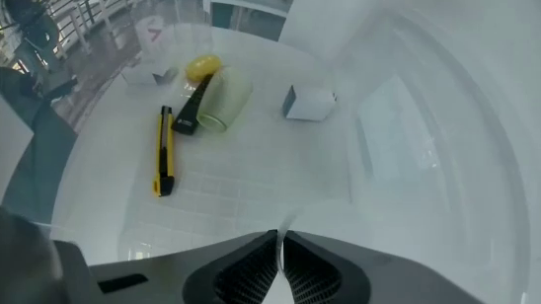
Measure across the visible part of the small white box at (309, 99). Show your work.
Real span ~ 7.7 cm
Endpoints: (307, 121), (311, 85)
Span in pixels = sqrt((311 - 307)**2 + (121 - 85)**2) = 36 px
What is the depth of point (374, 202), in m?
0.268
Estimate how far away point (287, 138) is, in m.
0.302
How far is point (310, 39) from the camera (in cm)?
44.4
